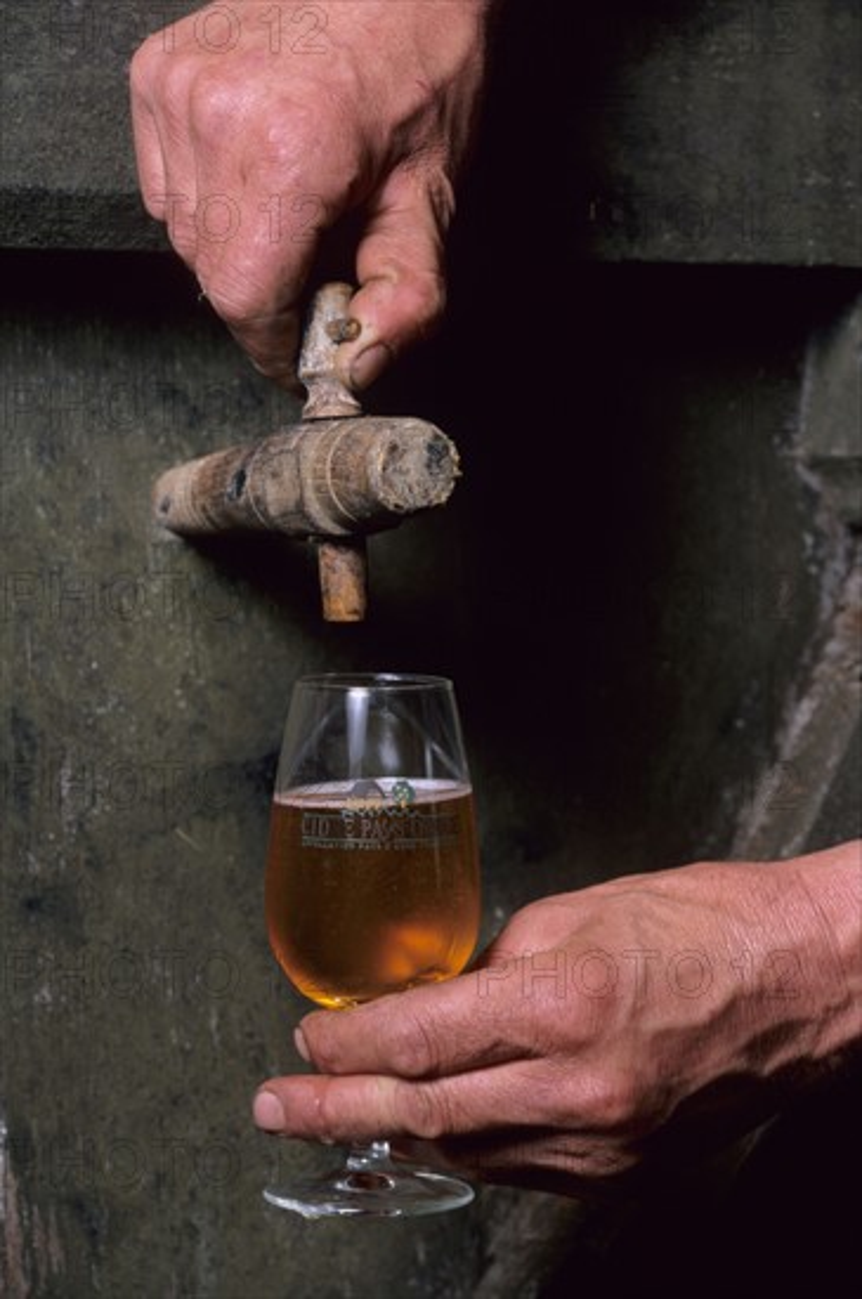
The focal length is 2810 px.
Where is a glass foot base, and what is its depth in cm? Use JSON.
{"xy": [374, 1193], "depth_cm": 83.5}
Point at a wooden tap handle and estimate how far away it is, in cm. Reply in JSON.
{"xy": [329, 405], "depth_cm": 82.4}
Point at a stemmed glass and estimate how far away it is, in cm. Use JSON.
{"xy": [374, 882], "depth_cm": 79.5}
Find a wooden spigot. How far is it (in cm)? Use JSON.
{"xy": [320, 471], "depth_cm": 80.2}
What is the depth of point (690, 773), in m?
1.07
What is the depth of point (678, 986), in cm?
82.2
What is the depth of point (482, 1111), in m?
0.81
